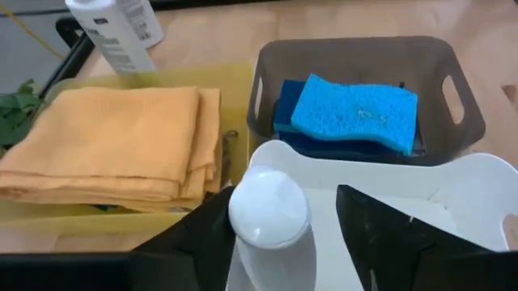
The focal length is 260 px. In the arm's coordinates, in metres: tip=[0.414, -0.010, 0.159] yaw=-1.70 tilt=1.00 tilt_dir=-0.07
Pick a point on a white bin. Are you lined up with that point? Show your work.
White bin: pixel (477, 186)
Going straight down, the gripper lands at: (285, 193)
Error right in the picture: about 0.154 m
Error up in the picture: about 0.050 m
Picture right, in the arm's axes = (cos(yaw), sin(yaw)) = (cos(-1.70), sin(-1.70)) = (-0.129, -0.992)
Picture up, in the arm's axes = (-sin(yaw), cos(yaw)) = (0.992, -0.129)
Move = error right * picture right + error up * picture up = 0.154 * (-0.129, -0.992) + 0.050 * (0.992, -0.129) = (0.030, -0.159) m
Target = tip + move = (0.414, -0.010) + (0.030, -0.159) = (0.444, -0.169) m
Length of the move = sqrt(0.030^2 + (-0.159)^2) = 0.162 m
Lined up (within 0.02 m)? 0.162 >= 0.02, so no
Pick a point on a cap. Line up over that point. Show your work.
Cap: pixel (269, 205)
Going straight down, the gripper lands at: (285, 193)
Error right in the picture: about -0.005 m
Error up in the picture: about -0.013 m
Picture right, in the arm's axes = (cos(yaw), sin(yaw)) = (cos(-1.70), sin(-1.70)) = (-0.129, -0.992)
Picture up, in the arm's axes = (-sin(yaw), cos(yaw)) = (0.992, -0.129)
Move = error right * picture right + error up * picture up = -0.005 * (-0.129, -0.992) + (-0.013) * (0.992, -0.129) = (-0.012, 0.007) m
Target = tip + move = (0.414, -0.010) + (-0.012, 0.007) = (0.402, -0.003) m
Length of the move = sqrt((-0.012)^2 + 0.007^2) = 0.014 m
Lined up before the move (within 0.02 m)? 0.014 < 0.02, so yes
